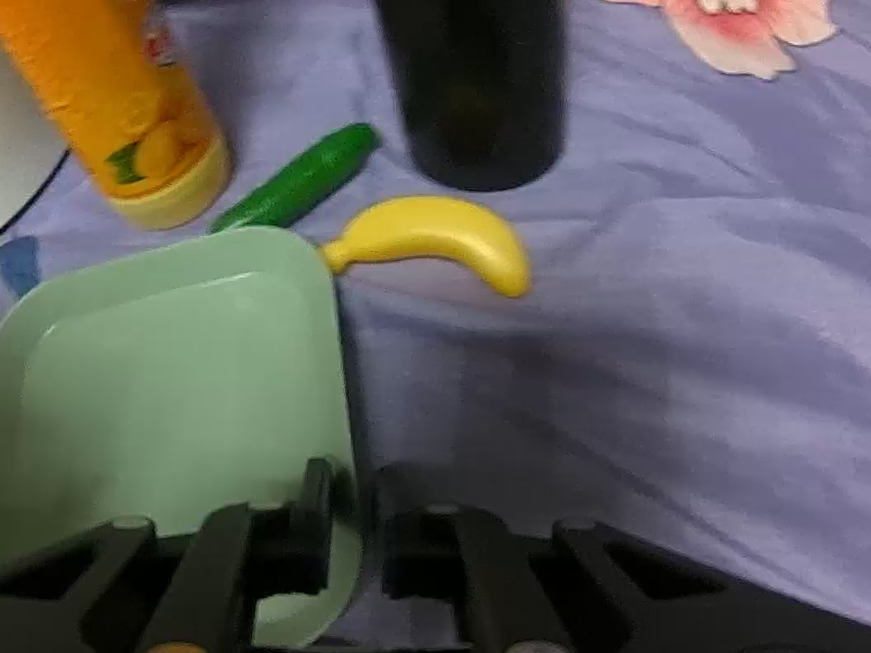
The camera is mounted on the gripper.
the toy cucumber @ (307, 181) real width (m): 0.02
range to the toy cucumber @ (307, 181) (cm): 22
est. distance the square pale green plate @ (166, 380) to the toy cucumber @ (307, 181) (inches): 3
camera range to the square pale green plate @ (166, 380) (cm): 19
